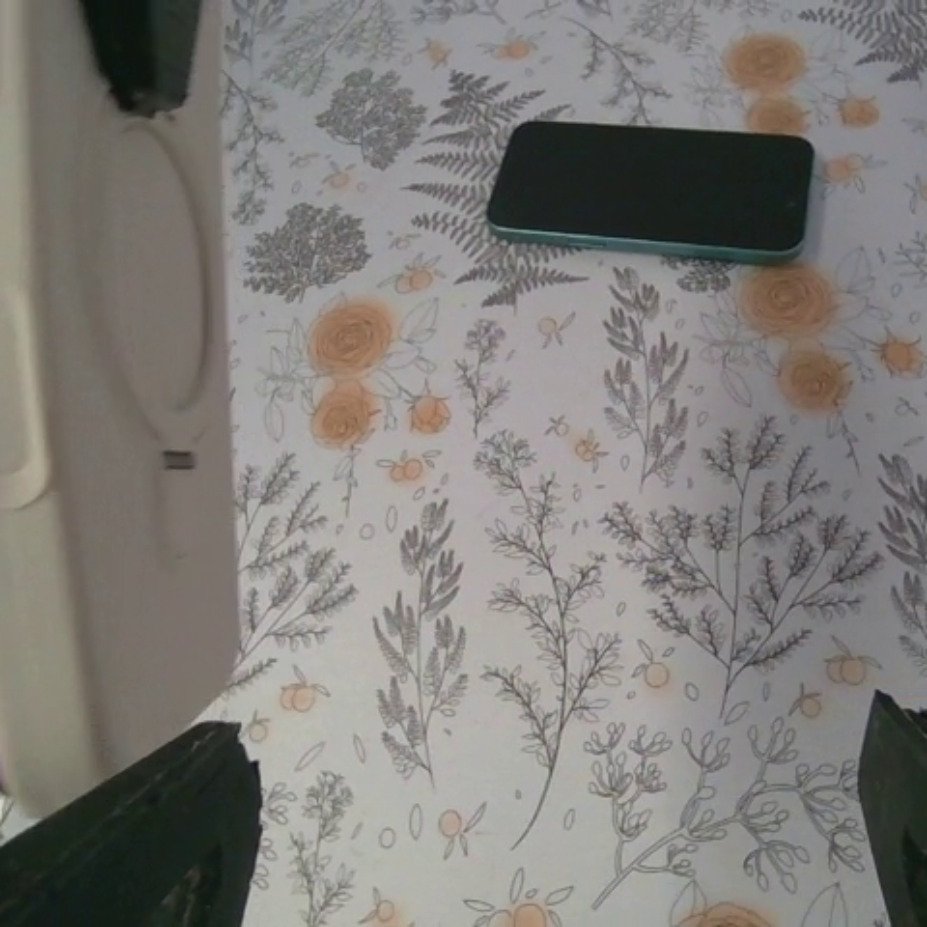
Relative to the beige case at (80,236), the phone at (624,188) in camera depth is farther.
Which way the beige case at (80,236) moves to reach the phone, left or right in the image: right.
best vertical move in the frame to get closer to the beige case at (80,236): up
